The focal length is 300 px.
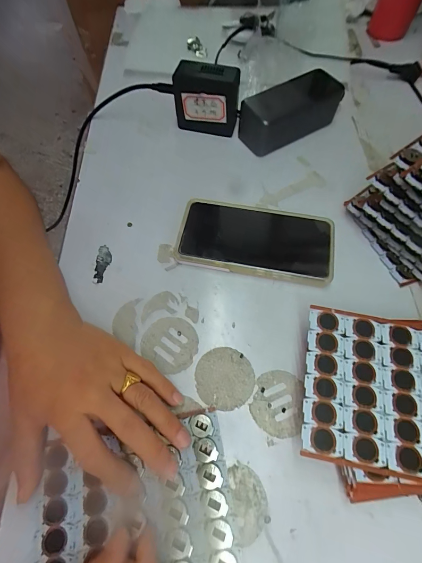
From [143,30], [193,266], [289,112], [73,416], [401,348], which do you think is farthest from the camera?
[143,30]

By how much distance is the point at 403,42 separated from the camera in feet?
1.848

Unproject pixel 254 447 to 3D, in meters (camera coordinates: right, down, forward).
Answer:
(0.036, 0.138, 0.250)

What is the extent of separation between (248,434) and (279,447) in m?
0.027

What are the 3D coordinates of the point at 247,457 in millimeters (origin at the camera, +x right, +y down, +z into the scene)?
(30, 145, 246)

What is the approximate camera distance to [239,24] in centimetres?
49.1

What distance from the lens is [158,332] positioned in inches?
11.44

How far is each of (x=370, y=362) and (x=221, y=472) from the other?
148 millimetres

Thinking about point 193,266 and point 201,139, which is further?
point 201,139

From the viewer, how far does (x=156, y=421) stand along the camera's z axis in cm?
23.8

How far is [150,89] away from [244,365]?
1.213 feet

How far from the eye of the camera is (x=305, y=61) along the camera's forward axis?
49.1cm

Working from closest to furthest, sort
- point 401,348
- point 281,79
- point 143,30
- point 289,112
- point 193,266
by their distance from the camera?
1. point 401,348
2. point 193,266
3. point 289,112
4. point 281,79
5. point 143,30

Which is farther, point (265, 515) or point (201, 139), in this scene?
point (201, 139)

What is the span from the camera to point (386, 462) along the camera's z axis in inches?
8.35

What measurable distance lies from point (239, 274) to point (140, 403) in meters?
0.157

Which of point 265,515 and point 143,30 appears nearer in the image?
point 265,515

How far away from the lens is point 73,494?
233mm

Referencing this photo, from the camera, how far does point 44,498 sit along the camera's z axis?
0.761ft

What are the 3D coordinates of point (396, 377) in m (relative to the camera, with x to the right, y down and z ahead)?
(0.147, 0.076, 0.238)

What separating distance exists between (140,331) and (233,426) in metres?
0.122

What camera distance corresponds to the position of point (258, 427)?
256 millimetres

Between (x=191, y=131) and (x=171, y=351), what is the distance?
0.304m
